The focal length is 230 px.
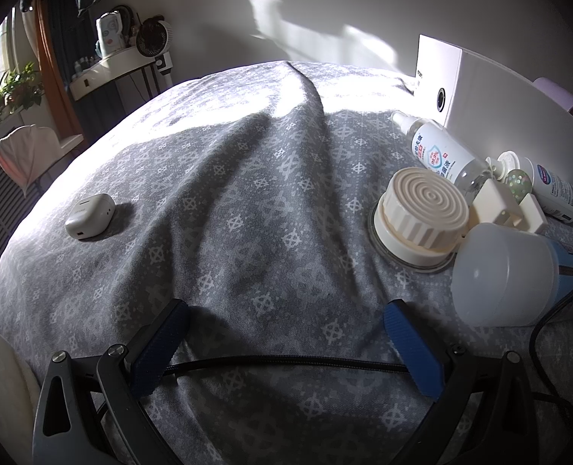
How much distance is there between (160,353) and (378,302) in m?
0.10

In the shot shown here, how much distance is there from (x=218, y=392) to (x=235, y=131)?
188 mm

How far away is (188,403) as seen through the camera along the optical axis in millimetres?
77

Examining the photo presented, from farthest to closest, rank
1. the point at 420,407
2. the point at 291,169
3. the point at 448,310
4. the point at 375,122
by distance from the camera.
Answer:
the point at 375,122
the point at 291,169
the point at 448,310
the point at 420,407

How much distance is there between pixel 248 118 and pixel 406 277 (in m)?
0.19

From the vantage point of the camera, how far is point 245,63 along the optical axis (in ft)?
1.99

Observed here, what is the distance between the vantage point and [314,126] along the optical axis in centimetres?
20.1

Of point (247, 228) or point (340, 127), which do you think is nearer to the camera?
point (247, 228)

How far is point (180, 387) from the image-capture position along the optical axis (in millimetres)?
82

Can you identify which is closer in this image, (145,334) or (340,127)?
(145,334)

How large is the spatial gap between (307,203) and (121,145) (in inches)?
10.12

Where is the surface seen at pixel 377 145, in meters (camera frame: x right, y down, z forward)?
(0.078, -0.075, 0.183)

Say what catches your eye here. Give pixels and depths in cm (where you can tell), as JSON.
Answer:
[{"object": "clear spray bottle", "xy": [439, 152]}, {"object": "white earbud case", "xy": [90, 217], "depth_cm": 12.5}, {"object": "blue bottle", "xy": [504, 274]}, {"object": "white bottle", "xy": [553, 190]}, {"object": "ribbed white round lid", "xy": [424, 213], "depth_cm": 10.3}, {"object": "black cable", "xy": [288, 361]}]

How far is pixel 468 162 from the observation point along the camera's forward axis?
12.4 cm

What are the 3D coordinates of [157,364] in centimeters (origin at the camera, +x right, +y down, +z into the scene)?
(-4.9, 4.9, 6.9)

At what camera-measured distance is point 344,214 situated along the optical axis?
0.457 feet

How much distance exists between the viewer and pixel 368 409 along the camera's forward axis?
0.247 feet

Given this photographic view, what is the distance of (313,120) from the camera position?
20.7 cm
